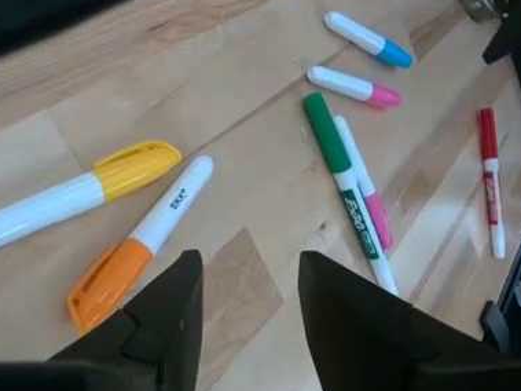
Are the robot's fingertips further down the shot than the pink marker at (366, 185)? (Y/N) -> Y.
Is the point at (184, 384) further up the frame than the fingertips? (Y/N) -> N.
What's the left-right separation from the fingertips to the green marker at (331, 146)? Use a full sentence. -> Seen from the wrist camera, the green marker at (331, 146) is offset from the fingertips by 2.2 inches to the right.
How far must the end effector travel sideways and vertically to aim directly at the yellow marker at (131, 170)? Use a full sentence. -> Before approaching the yellow marker at (131, 170), the arm must first move 1.6 inches to the left and 0.3 inches up.
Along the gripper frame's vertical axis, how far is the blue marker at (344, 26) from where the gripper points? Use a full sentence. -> The TCP, moving up or down in the tool frame to center on the blue marker at (344, 26), needs to go 2.4 inches up.
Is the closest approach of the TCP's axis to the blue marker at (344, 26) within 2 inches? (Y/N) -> N
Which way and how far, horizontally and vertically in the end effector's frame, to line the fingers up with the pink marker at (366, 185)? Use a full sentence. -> The sideways and vertical offset from the gripper's axis to the pink marker at (366, 185) is 3.1 inches to the right and 1.1 inches down.
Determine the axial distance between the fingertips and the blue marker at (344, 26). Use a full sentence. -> Counting only the direction the gripper points, the blue marker at (344, 26) is ahead of the jaw tips by 7.6 inches.
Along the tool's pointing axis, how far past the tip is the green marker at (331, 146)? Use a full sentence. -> Ignoring sideways offset, the green marker at (331, 146) is ahead of the fingertips along the approach axis by 5.8 inches.
